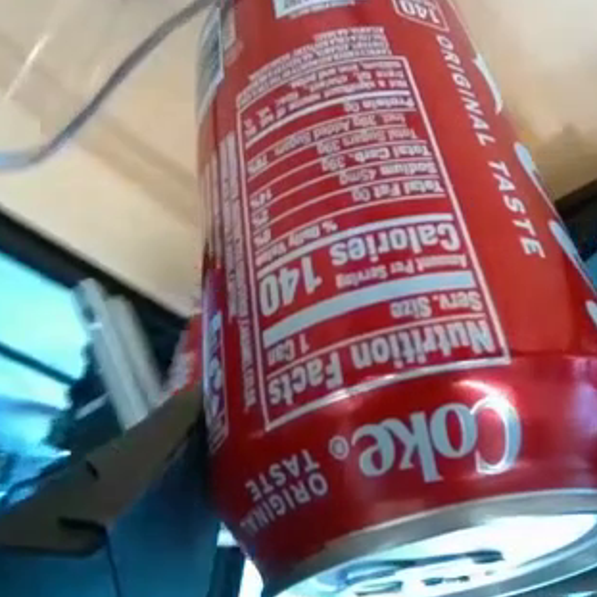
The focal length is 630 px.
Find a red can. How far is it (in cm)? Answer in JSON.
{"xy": [398, 290], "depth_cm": 7.8}
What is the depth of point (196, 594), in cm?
7.8
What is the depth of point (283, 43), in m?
0.106
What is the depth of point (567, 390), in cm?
7.6
